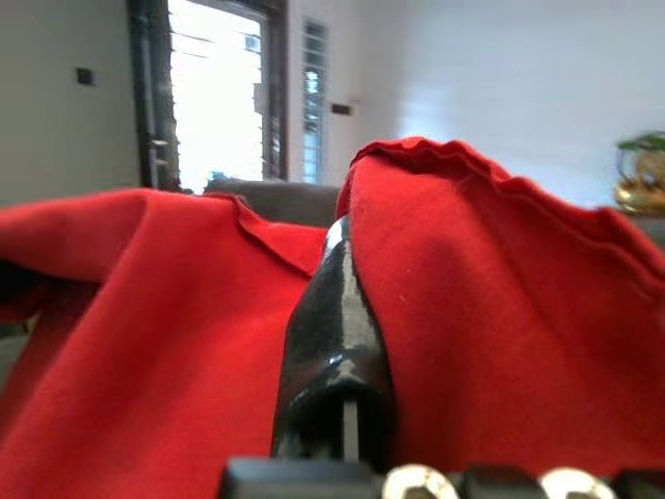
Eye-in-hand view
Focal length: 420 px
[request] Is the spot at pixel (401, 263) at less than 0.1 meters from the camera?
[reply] yes
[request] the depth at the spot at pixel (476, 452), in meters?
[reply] 0.066
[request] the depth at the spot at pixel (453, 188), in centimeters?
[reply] 7.4
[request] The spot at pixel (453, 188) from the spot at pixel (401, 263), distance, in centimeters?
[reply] 1.9
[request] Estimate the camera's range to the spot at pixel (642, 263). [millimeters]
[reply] 66
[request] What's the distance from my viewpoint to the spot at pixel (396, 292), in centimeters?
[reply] 6.2
